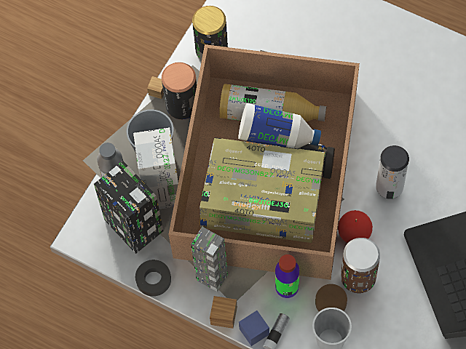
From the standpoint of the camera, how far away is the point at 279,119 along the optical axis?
2.558 metres

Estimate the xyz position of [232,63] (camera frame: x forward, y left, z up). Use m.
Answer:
(2.692, 0.001, 0.217)

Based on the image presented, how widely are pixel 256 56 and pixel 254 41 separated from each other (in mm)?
148

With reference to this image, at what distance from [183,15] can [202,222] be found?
1.131 m

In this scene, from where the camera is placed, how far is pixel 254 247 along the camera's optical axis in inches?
97.77

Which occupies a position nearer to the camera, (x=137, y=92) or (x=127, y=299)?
(x=127, y=299)

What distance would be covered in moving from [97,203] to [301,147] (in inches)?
16.05

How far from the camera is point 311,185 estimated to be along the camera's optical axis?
2511mm

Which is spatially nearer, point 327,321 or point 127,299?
point 327,321

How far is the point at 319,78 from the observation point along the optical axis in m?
2.693

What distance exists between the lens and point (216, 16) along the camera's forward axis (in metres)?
2.677

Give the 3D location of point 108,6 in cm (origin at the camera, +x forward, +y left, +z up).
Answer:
(354.8, 32.0, 43.3)

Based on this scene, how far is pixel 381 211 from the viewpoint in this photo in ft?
8.620

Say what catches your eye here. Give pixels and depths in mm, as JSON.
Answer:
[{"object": "can", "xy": [392, 171], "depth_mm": 2522}, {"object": "cube", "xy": [254, 328], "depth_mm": 2495}]

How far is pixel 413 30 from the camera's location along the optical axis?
2791 mm

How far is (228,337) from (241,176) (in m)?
0.299

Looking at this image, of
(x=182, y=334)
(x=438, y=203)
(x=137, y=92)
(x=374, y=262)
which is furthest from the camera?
(x=137, y=92)

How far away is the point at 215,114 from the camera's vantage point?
2.721 m
